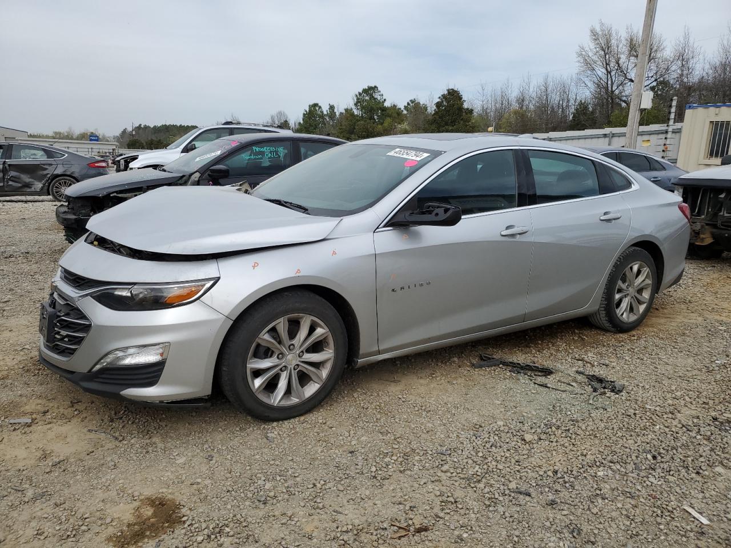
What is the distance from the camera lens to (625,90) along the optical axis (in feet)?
148

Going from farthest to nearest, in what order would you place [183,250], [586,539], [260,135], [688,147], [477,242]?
1. [688,147]
2. [260,135]
3. [477,242]
4. [183,250]
5. [586,539]

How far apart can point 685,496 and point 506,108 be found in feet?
181

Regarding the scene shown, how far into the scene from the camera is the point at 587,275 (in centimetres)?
449

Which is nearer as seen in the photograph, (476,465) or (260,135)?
(476,465)

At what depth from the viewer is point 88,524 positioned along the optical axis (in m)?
2.46

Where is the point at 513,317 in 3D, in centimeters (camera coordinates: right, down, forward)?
(106, 31, 414)

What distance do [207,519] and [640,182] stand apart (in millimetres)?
4343

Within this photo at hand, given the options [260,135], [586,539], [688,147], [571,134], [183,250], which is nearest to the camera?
[586,539]

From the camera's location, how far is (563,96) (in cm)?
4909

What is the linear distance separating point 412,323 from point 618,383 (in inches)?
61.0

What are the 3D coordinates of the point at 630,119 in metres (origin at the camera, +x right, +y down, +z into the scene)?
(7.33, -4.28, 16.00)

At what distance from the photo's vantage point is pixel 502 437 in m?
3.24

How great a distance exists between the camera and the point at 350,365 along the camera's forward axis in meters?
3.67

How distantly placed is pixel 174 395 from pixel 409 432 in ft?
4.26

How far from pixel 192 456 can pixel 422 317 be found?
5.18ft

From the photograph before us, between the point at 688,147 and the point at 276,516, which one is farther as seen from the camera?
the point at 688,147

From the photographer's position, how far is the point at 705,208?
7.54 m

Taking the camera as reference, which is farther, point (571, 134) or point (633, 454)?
point (571, 134)

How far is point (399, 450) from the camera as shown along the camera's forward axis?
3.10m

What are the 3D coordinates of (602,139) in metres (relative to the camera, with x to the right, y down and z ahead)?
(9.93, -5.63, 24.19)

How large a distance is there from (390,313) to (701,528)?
1873 mm

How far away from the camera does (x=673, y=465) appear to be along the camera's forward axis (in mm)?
3012
